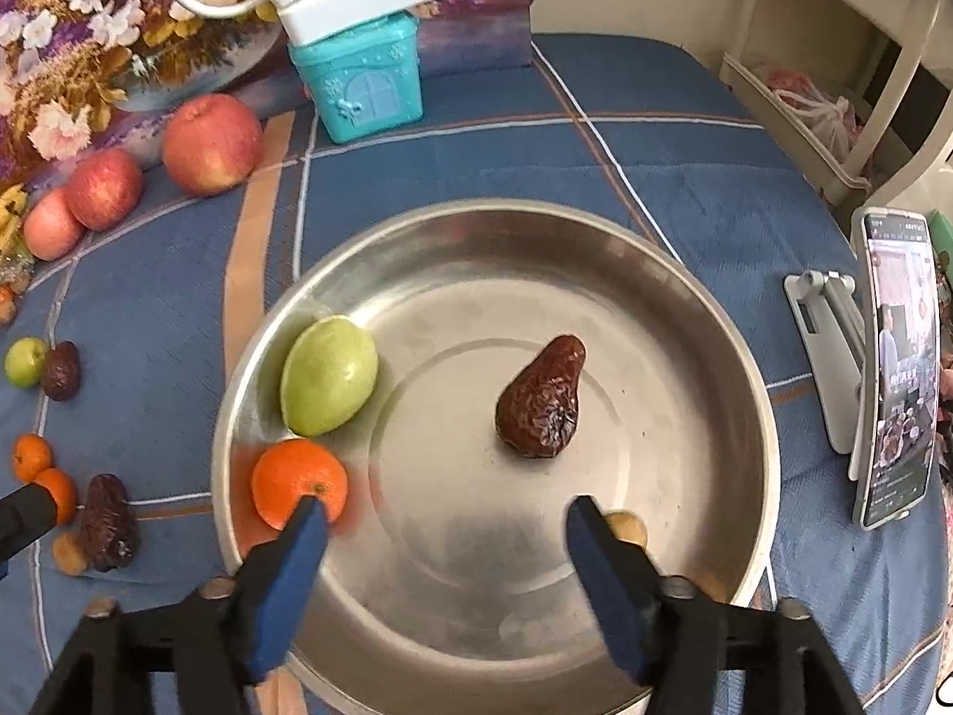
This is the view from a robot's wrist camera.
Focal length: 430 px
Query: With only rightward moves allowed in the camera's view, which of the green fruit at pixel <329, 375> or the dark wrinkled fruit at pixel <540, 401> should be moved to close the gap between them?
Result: the green fruit
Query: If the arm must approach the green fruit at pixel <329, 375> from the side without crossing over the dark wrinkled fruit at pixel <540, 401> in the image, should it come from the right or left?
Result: left
